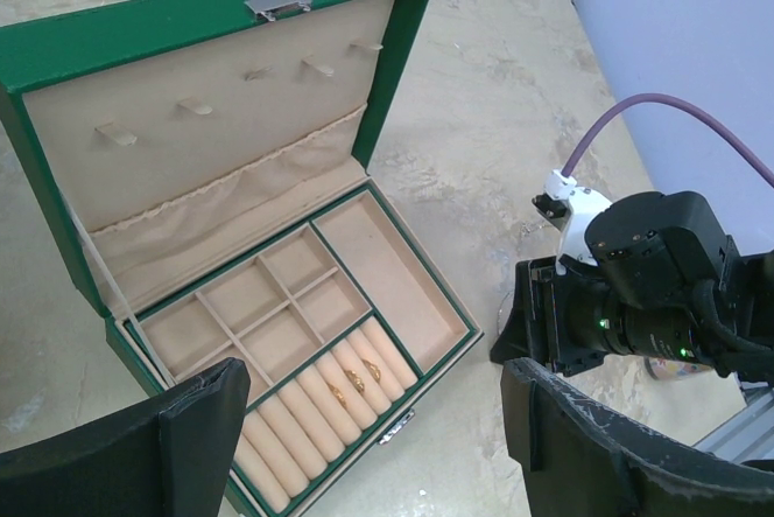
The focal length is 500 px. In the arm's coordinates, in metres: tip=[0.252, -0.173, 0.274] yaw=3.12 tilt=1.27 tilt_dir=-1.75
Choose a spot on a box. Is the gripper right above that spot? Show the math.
Box: at (191, 111)
Where the gripper would land: (228, 445)
Gap right in the image ≈ -0.066 m
Gap up in the image ≈ 0.146 m
Image right, in the arm's axes = (cos(yaw), sin(yaw)) = (cos(3.12), sin(3.12)) = (-1.000, 0.022)
Image up, in the arm's axes = (-sin(yaw), cos(yaw)) = (-0.022, -1.000)
Move = gap right · image right + gap up · image up = -0.066 · (-1.000, 0.022) + 0.146 · (-0.022, -1.000) = (0.063, -0.147) m
New position = tip + move = (0.252, -0.173) + (0.063, -0.147) = (0.315, -0.320) m
Length of the move = √(0.063² + (-0.147)²) = 0.160 m
Lined up (within 0.02 m)? 0.160 ≥ 0.02, so no
